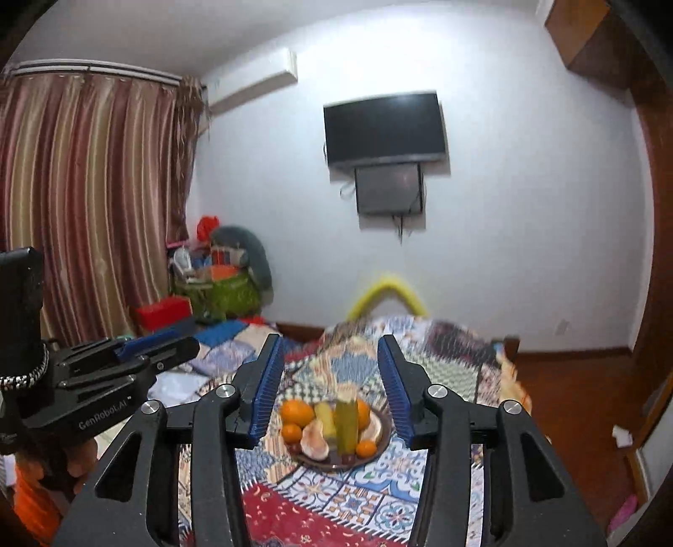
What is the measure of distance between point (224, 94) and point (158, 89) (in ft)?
2.245

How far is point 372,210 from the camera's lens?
1.468 meters

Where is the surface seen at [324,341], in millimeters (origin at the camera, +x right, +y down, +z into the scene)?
(-17, 210, 857)

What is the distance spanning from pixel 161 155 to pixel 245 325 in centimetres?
161.5

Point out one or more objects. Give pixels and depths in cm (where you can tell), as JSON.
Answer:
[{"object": "patchwork quilt", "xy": [446, 349], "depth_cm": 67.6}, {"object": "pale pomelo segment", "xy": [315, 439], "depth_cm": 37.4}, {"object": "orange sleeve", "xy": [29, 500]}, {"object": "upright green cane stick", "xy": [345, 416], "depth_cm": 36.6}, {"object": "brown plate", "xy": [386, 421], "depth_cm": 42.7}]

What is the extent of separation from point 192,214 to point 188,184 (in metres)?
0.282

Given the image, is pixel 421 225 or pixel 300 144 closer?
pixel 421 225

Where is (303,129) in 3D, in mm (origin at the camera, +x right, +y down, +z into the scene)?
(-178, -1023, 1571)

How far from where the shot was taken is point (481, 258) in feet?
4.409

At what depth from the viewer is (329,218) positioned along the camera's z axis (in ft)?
5.458

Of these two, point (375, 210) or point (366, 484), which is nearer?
point (366, 484)

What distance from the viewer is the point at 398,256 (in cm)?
155.0

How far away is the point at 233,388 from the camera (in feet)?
0.254

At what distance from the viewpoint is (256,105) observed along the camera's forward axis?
165.2 centimetres

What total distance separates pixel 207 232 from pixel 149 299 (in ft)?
2.457

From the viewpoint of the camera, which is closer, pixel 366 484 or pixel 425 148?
pixel 366 484

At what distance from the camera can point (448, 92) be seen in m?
1.147

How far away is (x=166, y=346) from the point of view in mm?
149
